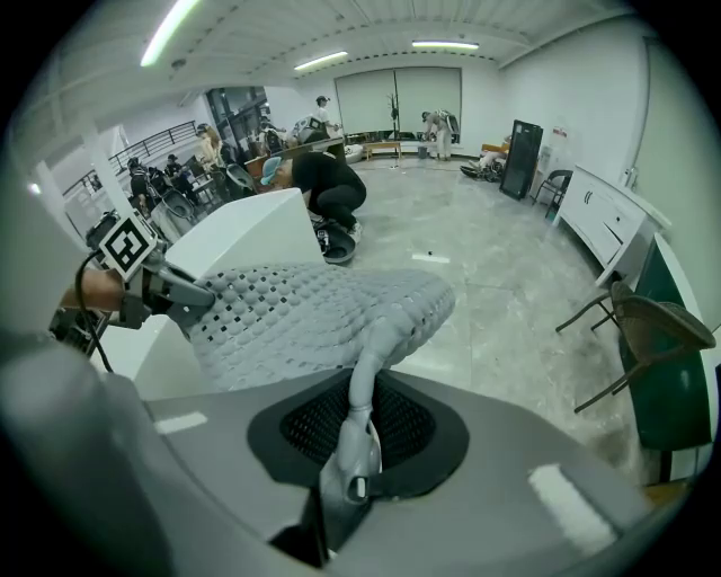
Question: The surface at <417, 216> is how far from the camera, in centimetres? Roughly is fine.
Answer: 151

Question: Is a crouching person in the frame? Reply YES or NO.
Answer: YES

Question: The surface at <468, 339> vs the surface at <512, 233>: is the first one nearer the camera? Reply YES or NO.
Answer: YES

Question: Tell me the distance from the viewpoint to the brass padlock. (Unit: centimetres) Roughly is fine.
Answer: not visible

